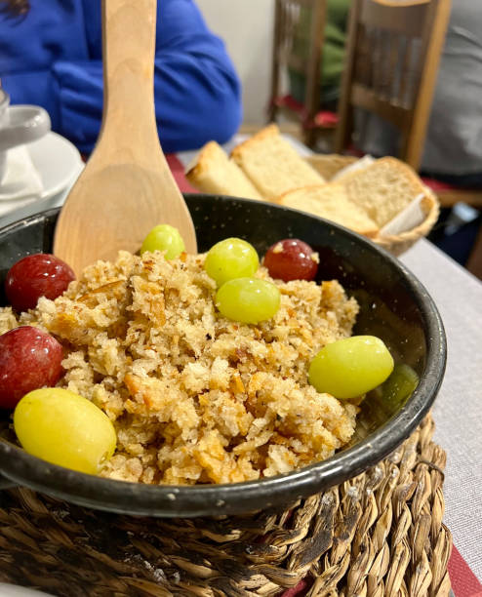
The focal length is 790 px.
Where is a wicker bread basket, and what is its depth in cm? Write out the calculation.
Location: (387, 240)
Endpoints: (312, 155), (425, 235)
Apparent size = √((425 - 312)² + (235 - 155)²) = 138 px
Physical size ≈ 14.5 cm
Depth = focal length · physical size / apparent size = 790 · 14.5 / 138 = 83.0 cm
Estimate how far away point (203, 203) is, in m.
0.676
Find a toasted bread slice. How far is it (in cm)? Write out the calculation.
Location: (330, 207)
Endpoints: (288, 191), (378, 227)
Apparent size = √((378 - 288)² + (227 - 191)²) = 97 px
Physical size ≈ 10.7 cm
Depth = focal length · physical size / apparent size = 790 · 10.7 / 97 = 87.1 cm
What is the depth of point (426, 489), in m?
0.559
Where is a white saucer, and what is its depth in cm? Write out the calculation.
Location: (55, 163)
Endpoints: (51, 133), (59, 192)
Apparent size = √((59 - 51)² + (192 - 133)²) = 60 px
Physical size ≈ 5.8 cm
Depth = focal length · physical size / apparent size = 790 · 5.8 / 60 = 76.4 cm
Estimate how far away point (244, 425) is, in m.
0.521
